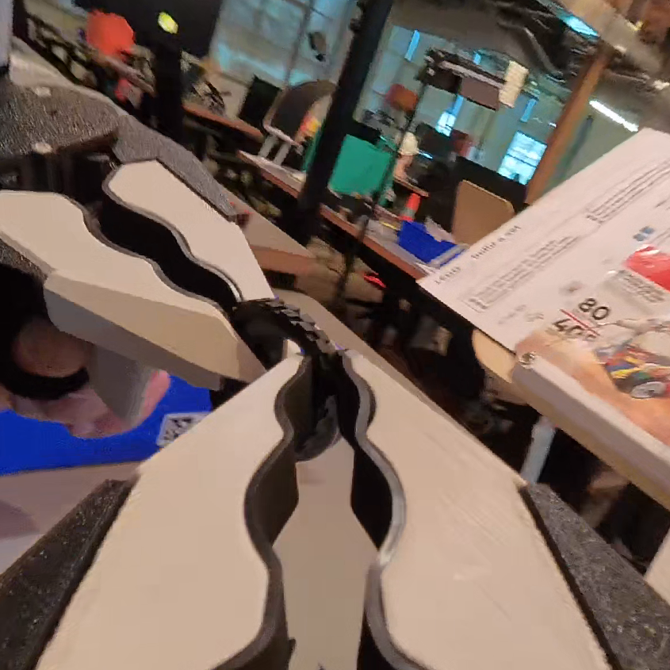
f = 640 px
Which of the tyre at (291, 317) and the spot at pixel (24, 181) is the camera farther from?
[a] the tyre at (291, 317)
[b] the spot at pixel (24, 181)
[b] the spot at pixel (24, 181)
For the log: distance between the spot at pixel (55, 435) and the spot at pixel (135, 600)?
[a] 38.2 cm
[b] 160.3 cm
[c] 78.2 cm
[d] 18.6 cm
[a] 38.2 cm
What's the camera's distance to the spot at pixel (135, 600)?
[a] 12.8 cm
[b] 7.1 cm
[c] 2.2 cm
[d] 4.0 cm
[b] 7.1 cm
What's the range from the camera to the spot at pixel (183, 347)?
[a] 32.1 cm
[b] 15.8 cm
[b] 15.8 cm
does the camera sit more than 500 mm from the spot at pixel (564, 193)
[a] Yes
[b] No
[a] Yes
